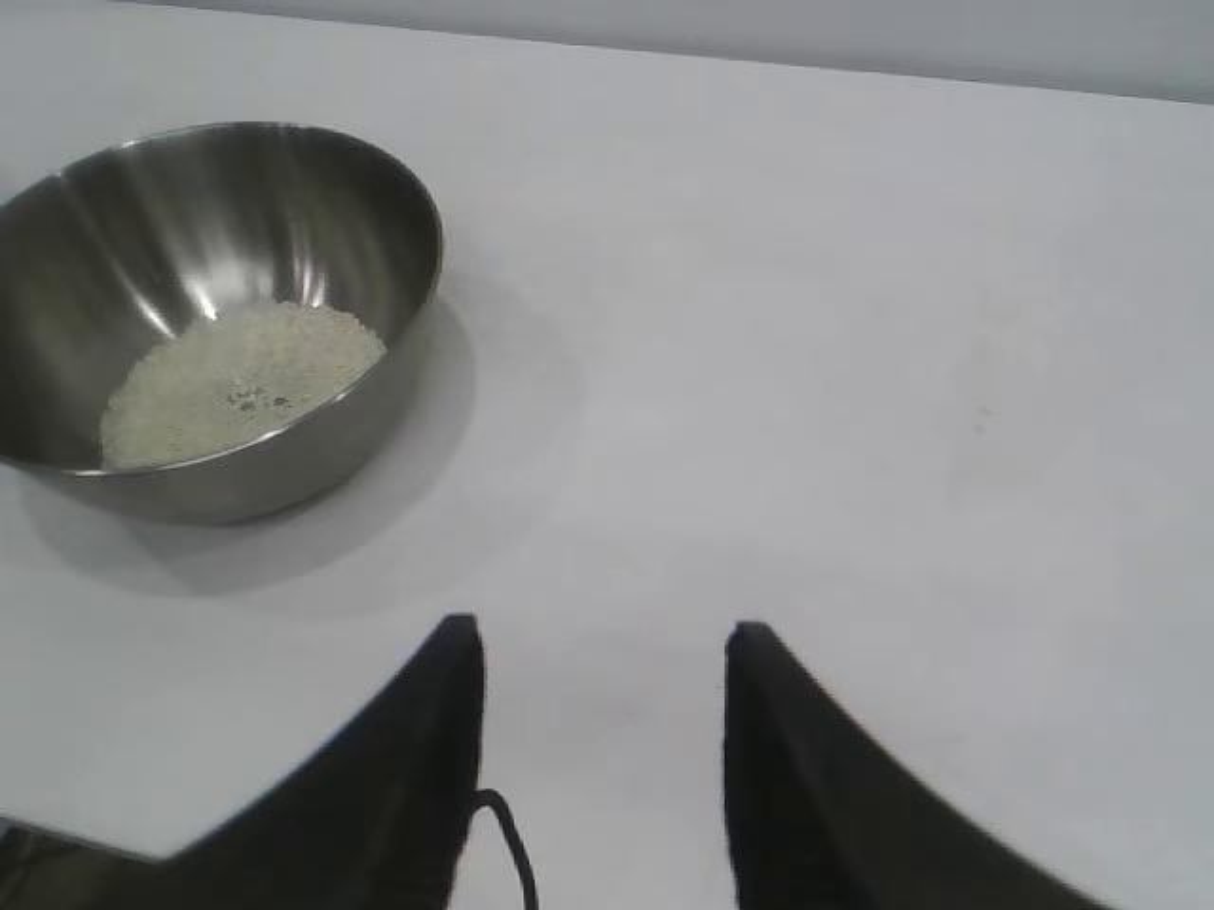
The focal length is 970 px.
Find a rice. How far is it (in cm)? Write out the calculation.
Position in the image: (238, 374)
Edge pixels: (102, 449), (353, 315)
Span in pixels = sqrt((353 - 102)^2 + (449 - 315)^2) = 285 px
Physical span: about 12.5 cm
Distance from the camera = focal length * physical span / span in pixels = 970 * 12.5 / 285 = 42.5 cm
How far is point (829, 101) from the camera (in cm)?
60.3
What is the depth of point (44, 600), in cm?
39.3
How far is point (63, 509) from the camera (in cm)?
42.2
